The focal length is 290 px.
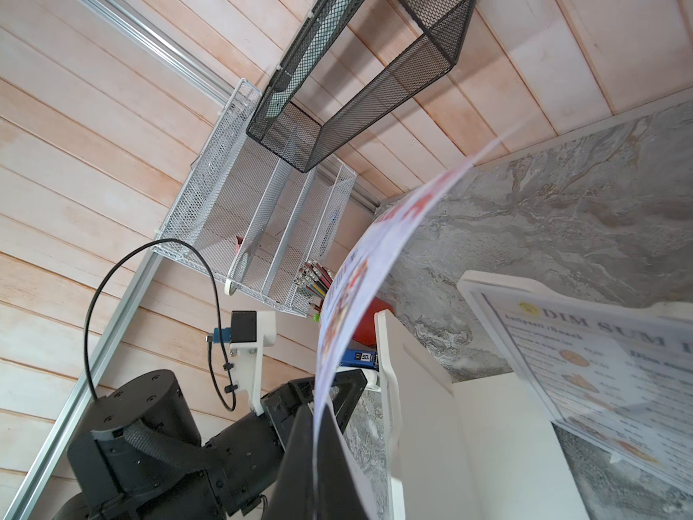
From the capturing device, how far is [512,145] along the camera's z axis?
0.55 metres

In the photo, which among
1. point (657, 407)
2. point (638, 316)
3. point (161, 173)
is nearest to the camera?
point (638, 316)

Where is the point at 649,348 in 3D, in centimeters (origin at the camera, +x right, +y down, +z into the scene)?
(15.5, 4.2, 16.9)

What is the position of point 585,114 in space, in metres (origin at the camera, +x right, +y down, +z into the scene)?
(0.349, -0.201, 0.468)

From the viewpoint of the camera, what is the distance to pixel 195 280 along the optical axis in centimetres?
59.3

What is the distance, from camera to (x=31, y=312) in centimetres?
44.5

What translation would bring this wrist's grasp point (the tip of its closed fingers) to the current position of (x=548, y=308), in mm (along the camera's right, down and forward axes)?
(131, -22, 103)

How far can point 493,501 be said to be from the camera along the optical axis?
35.1 centimetres

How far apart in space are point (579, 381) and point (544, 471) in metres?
0.15

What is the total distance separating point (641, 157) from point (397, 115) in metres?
0.35

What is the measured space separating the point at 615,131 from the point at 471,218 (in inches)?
7.90

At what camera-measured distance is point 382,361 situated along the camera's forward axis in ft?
0.88

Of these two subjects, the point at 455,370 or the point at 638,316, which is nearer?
the point at 638,316

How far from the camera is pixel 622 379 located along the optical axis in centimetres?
20.4

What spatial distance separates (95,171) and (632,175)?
0.83 m

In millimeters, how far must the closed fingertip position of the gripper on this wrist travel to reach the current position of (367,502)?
472

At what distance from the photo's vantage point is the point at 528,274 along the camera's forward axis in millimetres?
430

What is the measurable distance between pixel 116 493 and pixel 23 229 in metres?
0.53

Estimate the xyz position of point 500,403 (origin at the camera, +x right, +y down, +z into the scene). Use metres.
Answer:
(0.188, 0.166, 0.385)

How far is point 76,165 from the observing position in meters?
0.49

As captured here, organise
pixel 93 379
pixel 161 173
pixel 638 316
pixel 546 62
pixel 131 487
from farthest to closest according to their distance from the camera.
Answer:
pixel 161 173 > pixel 93 379 > pixel 546 62 > pixel 131 487 > pixel 638 316

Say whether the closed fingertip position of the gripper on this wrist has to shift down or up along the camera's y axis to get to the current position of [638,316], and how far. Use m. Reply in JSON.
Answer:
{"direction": "up", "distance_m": 0.024}

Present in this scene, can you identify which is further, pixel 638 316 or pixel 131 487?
pixel 131 487

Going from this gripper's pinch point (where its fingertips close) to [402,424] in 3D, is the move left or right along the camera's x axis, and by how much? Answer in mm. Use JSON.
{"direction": "right", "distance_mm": 49}

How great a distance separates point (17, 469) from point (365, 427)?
588mm

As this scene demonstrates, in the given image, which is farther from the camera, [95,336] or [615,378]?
[95,336]

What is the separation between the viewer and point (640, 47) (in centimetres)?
38.4
